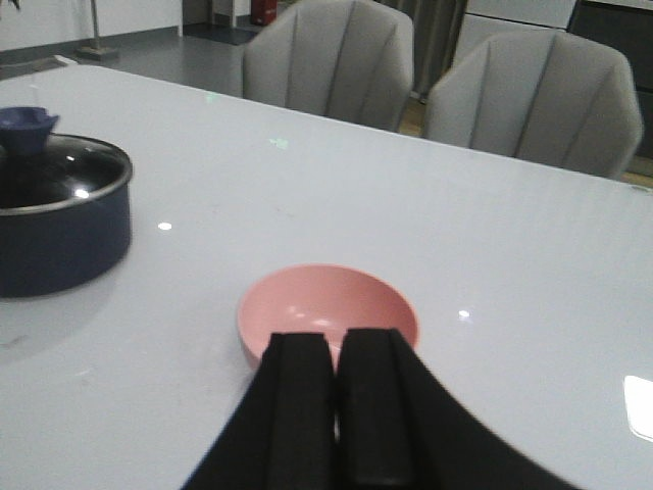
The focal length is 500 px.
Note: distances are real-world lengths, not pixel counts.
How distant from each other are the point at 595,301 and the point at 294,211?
34.6 cm

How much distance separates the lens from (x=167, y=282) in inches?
18.57

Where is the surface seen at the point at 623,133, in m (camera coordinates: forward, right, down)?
(1.106, 0.655, -0.218)

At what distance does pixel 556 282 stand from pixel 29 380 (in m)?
0.500

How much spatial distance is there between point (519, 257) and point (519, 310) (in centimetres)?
10.6

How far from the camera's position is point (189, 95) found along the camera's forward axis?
0.992 meters

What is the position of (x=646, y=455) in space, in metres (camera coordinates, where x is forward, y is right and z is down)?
(0.360, 0.231, 0.159)

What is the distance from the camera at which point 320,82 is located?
1.436 meters

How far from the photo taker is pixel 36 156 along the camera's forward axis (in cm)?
43.8

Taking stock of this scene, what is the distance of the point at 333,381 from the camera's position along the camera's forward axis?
0.100 meters

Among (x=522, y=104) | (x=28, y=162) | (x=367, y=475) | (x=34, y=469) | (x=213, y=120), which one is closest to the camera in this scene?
(x=367, y=475)

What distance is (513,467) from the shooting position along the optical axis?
0.069 metres

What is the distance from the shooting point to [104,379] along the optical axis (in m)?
0.367

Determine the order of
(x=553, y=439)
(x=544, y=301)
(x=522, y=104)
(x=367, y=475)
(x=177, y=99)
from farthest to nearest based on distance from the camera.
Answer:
1. (x=522, y=104)
2. (x=177, y=99)
3. (x=544, y=301)
4. (x=553, y=439)
5. (x=367, y=475)

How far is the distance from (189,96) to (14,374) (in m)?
0.724

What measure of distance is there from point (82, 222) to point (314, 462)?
394mm

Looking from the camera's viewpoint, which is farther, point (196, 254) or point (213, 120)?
point (213, 120)

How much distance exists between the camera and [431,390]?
0.089m

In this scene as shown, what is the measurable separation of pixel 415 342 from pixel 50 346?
276mm

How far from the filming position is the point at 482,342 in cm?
44.7

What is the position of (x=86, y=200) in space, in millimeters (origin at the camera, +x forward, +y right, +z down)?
(411, -193, -26)

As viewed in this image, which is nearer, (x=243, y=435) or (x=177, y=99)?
(x=243, y=435)

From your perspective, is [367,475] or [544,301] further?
[544,301]
